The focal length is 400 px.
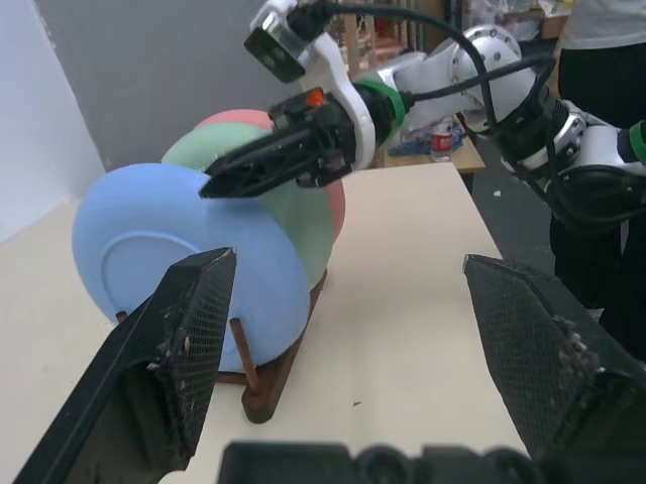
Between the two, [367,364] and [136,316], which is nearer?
[136,316]

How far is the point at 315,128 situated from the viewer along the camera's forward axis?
225mm

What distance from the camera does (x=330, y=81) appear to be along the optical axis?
9.25 inches

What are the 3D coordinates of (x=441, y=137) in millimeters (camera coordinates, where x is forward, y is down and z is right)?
(1082, -291, 326)

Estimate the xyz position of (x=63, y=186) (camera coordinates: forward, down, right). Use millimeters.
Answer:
(743, -110, -488)

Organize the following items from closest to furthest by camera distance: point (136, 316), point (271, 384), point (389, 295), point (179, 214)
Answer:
point (136, 316), point (179, 214), point (271, 384), point (389, 295)

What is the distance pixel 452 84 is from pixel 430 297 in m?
0.207

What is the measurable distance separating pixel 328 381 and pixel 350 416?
38 mm

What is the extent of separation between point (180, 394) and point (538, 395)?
62mm

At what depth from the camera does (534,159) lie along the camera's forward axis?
31.8 cm

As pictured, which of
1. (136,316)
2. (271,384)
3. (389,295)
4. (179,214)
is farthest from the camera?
(389,295)

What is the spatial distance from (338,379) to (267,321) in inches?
4.21

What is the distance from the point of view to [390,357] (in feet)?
1.120

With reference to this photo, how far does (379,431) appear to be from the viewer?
11.21 inches

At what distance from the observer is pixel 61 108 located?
2.414ft

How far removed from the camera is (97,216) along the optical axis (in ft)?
0.738

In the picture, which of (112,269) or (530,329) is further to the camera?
(112,269)

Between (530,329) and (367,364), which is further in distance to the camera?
(367,364)

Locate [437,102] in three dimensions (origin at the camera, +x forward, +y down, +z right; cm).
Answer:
(28.2, -10.1, 8.2)

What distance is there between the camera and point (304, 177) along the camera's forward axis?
0.247m

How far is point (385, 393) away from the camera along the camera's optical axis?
1.020ft

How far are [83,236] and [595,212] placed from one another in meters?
0.374

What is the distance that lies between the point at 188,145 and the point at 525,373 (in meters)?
0.293
